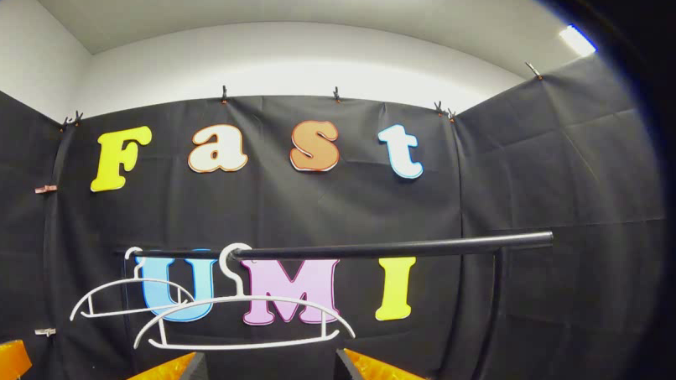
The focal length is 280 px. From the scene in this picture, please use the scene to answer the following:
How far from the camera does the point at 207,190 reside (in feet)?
2.913

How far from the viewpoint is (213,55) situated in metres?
1.210

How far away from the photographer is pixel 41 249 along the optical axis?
541 millimetres

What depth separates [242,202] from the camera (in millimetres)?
914

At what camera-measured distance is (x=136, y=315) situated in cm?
66.2

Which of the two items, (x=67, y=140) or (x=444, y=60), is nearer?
(x=67, y=140)

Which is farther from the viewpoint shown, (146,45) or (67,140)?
(146,45)

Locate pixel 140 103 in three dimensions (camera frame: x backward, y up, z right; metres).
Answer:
(-0.955, 0.518, -0.867)

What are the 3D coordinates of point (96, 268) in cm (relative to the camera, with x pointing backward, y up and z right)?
(-65.4, -29.9, -88.0)

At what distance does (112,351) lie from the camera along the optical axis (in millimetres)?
574

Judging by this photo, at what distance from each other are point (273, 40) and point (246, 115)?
0.817m

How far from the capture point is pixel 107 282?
655 mm

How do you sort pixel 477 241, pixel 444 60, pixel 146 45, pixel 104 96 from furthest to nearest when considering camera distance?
pixel 444 60 → pixel 146 45 → pixel 104 96 → pixel 477 241

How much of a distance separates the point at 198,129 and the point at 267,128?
0.283 m

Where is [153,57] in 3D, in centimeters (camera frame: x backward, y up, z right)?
(-108.1, 92.6, -93.2)

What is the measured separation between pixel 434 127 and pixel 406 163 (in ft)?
1.193

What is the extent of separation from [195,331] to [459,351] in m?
1.147

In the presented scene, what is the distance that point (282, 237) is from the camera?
0.916 m

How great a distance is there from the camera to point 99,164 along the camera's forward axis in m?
0.758

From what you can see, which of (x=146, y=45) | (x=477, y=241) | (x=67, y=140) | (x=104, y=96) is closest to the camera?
(x=477, y=241)

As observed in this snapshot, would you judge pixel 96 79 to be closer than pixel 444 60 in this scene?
Yes

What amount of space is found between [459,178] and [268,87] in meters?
1.060

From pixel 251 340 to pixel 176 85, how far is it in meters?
1.331
